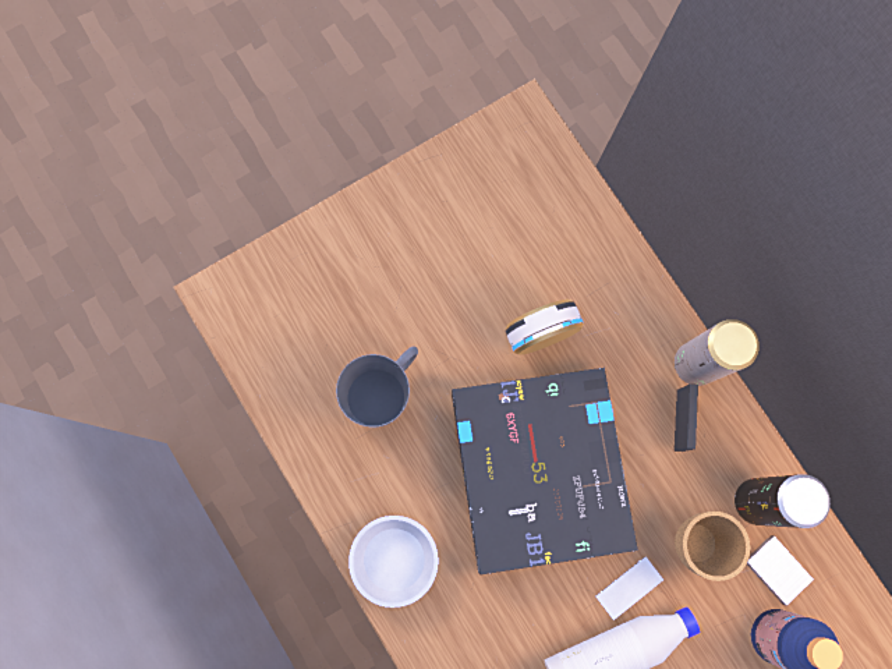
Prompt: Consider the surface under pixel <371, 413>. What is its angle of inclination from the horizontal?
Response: 0 deg.

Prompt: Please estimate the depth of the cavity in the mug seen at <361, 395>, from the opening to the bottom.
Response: 69 mm.

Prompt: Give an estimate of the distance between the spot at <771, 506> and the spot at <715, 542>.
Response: 113 mm.

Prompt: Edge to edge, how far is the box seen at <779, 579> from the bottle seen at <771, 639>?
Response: 5 mm.

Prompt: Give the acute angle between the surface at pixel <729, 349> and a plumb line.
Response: 90 deg.

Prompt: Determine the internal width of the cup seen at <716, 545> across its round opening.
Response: 62 mm.

